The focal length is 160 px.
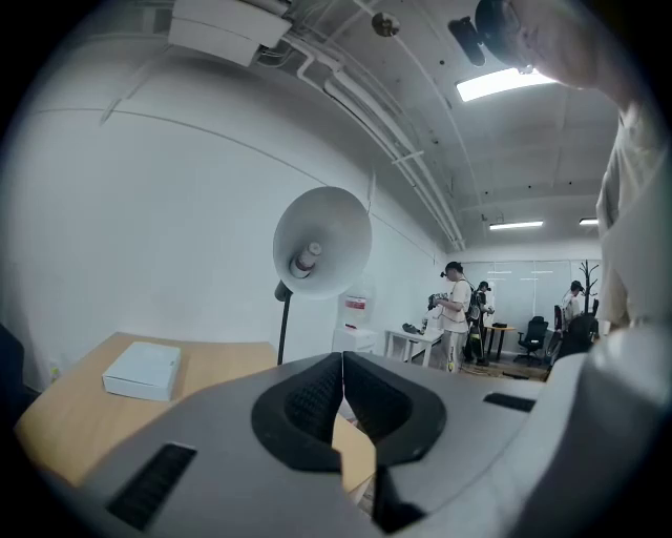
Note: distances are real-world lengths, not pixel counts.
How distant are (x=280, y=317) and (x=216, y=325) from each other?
1.463ft

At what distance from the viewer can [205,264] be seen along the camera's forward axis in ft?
2.614

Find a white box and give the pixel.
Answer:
[141,371]

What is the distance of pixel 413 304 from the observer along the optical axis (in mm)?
2605

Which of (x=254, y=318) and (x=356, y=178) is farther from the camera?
(x=356, y=178)

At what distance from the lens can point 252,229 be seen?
990mm

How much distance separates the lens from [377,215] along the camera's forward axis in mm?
1931

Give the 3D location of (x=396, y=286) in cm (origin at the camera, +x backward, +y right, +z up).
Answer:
(-220.6, 83.3, -21.2)

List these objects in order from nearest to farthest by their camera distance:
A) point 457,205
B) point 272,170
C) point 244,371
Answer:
point 244,371
point 272,170
point 457,205

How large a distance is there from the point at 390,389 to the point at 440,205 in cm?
326.1

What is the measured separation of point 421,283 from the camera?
2.871 meters

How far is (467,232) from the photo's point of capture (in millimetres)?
3866

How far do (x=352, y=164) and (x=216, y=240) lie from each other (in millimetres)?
1622

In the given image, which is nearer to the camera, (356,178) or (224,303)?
(224,303)

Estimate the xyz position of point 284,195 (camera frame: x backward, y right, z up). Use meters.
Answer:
(-1.134, -0.428, 0.594)

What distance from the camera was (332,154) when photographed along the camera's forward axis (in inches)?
57.28

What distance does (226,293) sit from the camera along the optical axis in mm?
880

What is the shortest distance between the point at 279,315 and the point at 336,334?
0.571 meters
